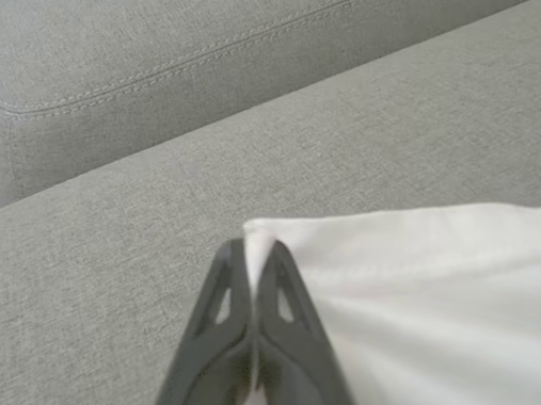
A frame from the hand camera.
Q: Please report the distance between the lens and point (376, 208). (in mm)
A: 209 millimetres
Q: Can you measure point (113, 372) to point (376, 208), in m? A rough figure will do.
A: 0.12 metres
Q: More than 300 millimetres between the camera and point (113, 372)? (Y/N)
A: N
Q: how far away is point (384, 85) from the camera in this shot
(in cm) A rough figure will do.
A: 28 centimetres
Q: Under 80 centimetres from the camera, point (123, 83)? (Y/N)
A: Y
